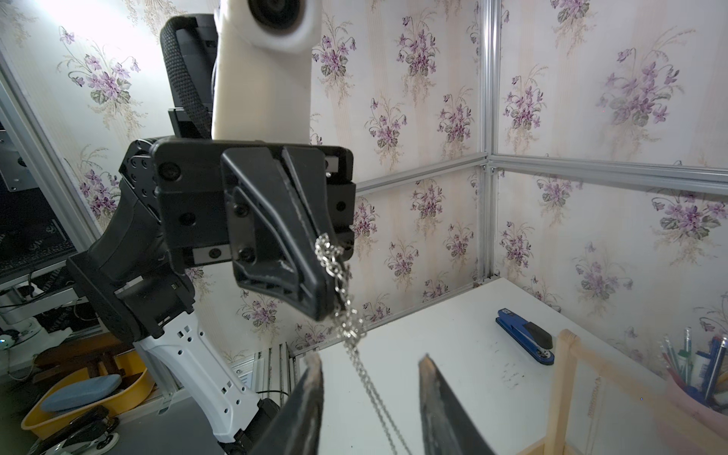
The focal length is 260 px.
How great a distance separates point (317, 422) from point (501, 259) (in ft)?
3.030

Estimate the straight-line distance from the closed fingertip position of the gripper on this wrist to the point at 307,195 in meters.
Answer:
0.068

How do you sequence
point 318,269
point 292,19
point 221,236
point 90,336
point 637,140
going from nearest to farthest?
point 318,269
point 292,19
point 221,236
point 637,140
point 90,336

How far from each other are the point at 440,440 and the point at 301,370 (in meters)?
0.697

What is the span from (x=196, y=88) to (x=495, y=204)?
85.8cm

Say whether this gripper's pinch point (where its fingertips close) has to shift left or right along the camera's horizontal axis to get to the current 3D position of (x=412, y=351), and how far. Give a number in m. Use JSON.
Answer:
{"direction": "right", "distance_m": 0.118}

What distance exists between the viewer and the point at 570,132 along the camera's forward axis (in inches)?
23.16

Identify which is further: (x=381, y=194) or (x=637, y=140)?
(x=381, y=194)

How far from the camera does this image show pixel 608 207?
0.555 metres

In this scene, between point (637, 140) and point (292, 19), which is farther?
point (637, 140)

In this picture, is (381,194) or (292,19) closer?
(292,19)

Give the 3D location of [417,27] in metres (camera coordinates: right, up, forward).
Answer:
(0.129, 0.467, 0.645)

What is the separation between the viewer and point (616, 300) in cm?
57.7

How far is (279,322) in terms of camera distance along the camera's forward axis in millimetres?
739

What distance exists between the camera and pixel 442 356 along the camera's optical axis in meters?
0.634

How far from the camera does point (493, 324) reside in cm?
69.9

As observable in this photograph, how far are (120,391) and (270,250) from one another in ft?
2.855

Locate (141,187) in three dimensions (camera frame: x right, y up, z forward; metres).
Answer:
(-0.193, 0.031, 0.218)

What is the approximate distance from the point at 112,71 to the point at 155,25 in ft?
0.374

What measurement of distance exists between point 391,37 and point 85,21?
59.8cm

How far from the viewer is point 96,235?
534 millimetres

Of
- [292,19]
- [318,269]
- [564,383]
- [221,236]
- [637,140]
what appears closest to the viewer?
[318,269]

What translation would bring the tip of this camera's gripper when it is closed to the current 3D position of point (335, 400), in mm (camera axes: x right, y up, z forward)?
(-71, -318, 484)

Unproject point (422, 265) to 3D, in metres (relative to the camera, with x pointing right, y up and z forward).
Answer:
(0.187, -0.126, 0.859)

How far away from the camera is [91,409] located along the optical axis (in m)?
0.591

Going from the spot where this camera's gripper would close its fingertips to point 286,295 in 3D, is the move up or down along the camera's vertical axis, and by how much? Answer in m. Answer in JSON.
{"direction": "up", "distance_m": 0.024}

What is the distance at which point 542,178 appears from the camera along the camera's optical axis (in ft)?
2.221
